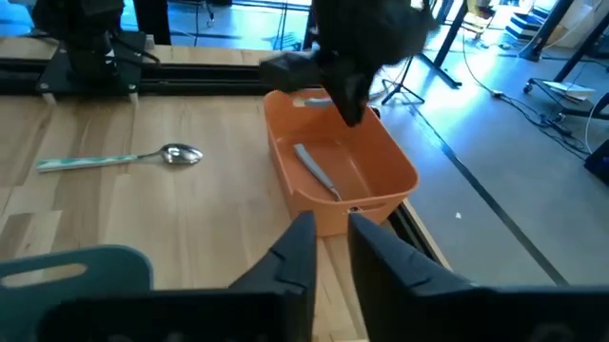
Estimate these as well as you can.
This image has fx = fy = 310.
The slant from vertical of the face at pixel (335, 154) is 86 degrees.
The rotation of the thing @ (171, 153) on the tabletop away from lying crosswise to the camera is 15 degrees.
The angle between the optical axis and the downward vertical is 46 degrees.
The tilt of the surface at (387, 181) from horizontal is 83 degrees.
